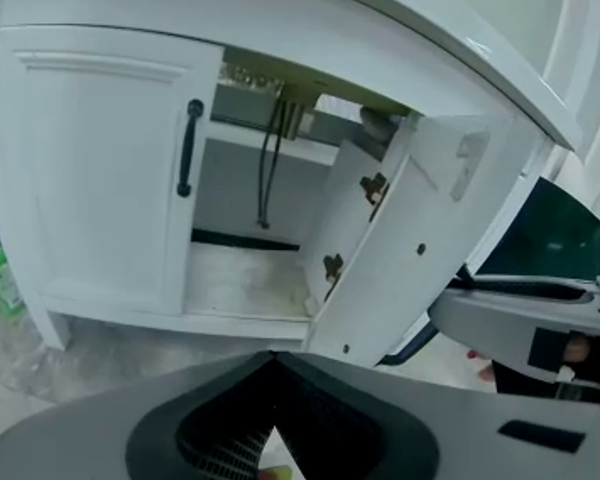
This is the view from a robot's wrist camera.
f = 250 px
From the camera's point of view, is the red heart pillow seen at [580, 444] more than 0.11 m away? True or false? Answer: No red heart pillow in view, so I can't say.
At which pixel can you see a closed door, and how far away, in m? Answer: [97, 181], 0.270 m
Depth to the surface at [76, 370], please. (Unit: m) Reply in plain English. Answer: The camera is 0.429 m from the surface at [76, 370].
